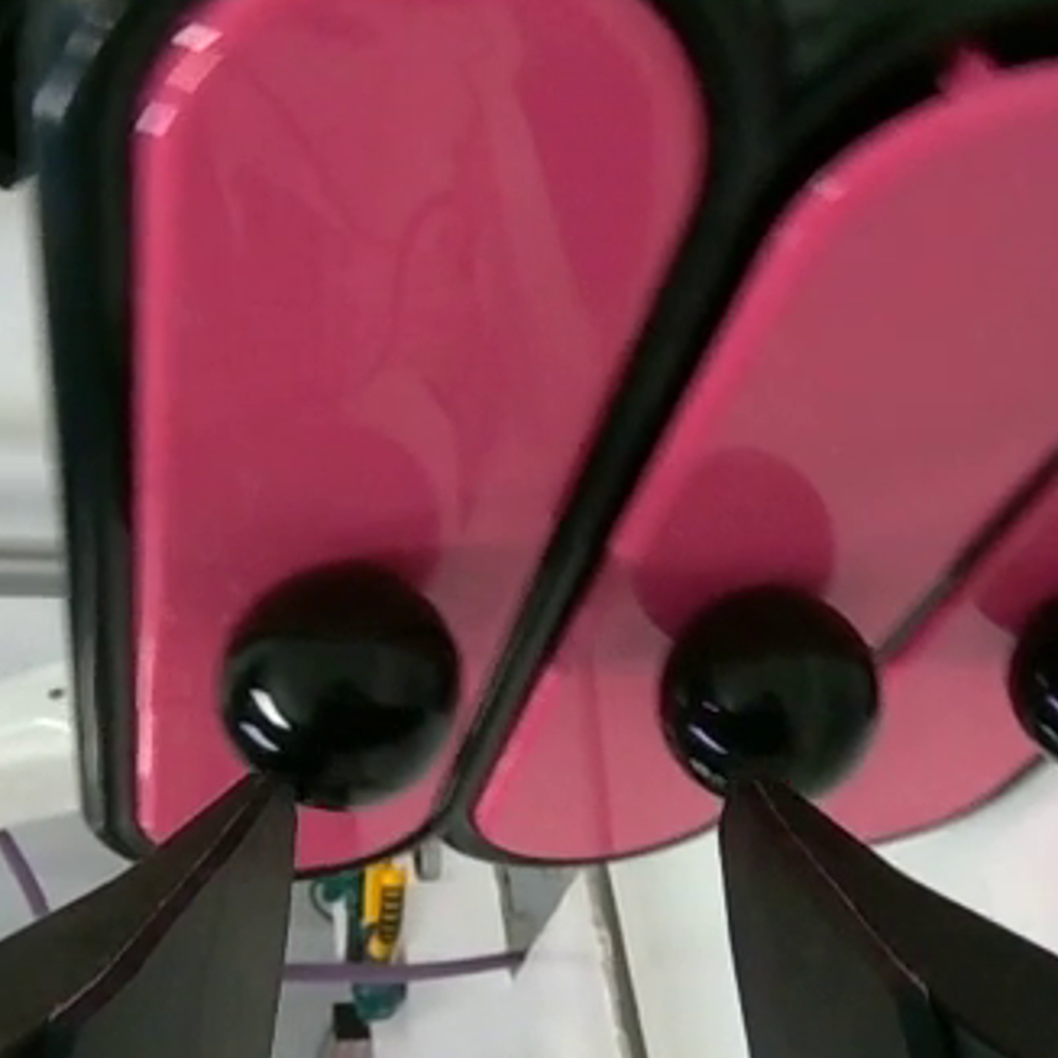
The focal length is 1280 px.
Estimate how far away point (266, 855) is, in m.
0.130
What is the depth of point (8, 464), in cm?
90.9
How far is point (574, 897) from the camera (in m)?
0.514
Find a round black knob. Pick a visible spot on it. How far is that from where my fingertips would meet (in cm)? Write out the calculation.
Where the fingertips would meet: at (507, 800), depth ≈ 14.9 cm
Round black knob: at (344, 684), depth ≈ 15.0 cm
Forward = object depth - fingertip depth = 15.0 - 14.9 = 0.1 cm
Right of the fingertips ≈ -1.9 cm
Down from the fingertips ≈ -1.3 cm
Total distance = √(forward² + right² + down²) = √(0.1² + (-1.9)² + (-1.3)²) = 2.3 cm
